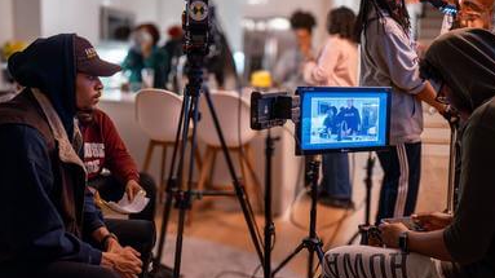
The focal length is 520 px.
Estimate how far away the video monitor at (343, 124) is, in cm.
172.0
